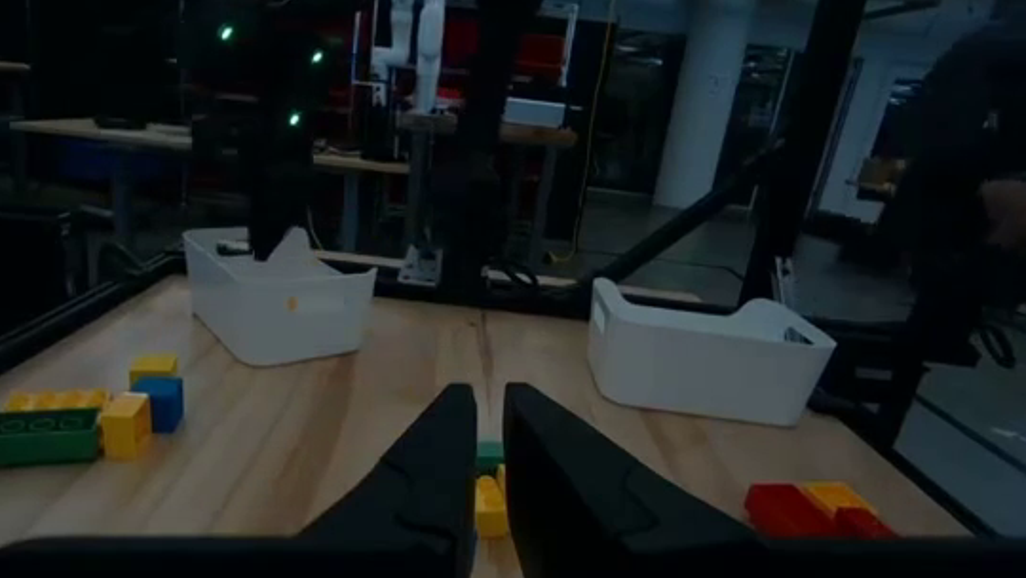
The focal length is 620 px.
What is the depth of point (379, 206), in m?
3.333
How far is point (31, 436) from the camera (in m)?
0.372
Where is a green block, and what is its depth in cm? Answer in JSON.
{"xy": [27, 438], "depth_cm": 37.1}
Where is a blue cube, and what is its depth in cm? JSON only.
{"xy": [162, 388], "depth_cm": 43.1}
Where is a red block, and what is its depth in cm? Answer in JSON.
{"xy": [783, 514], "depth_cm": 37.9}
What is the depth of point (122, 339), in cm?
56.5
